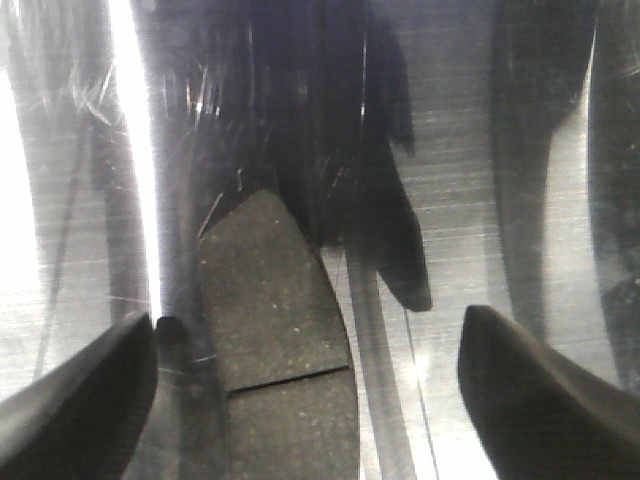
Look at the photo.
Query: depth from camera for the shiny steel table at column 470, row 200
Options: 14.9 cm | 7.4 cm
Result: 14.9 cm
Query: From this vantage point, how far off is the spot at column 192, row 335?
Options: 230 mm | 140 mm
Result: 140 mm
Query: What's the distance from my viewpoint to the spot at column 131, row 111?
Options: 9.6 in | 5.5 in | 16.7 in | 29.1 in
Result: 5.5 in
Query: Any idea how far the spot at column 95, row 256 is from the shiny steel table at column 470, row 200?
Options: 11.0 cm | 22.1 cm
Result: 11.0 cm
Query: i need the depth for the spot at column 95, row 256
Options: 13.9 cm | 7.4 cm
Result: 13.9 cm
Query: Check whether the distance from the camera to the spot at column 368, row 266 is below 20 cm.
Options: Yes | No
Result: Yes
